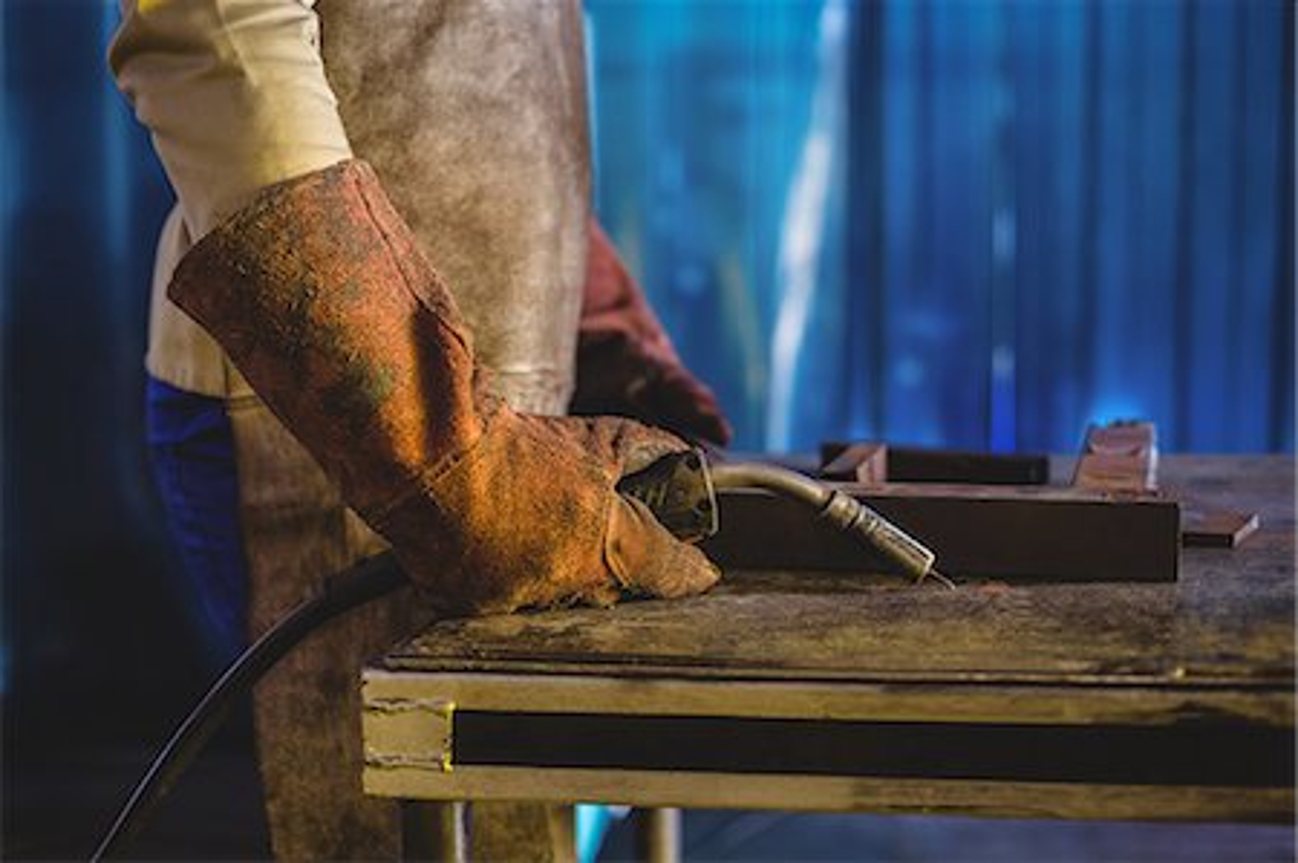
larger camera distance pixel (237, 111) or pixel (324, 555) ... pixel (324, 555)
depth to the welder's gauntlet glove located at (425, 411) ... 1.6m
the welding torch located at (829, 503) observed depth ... 1.7m
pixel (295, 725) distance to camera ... 1.9m
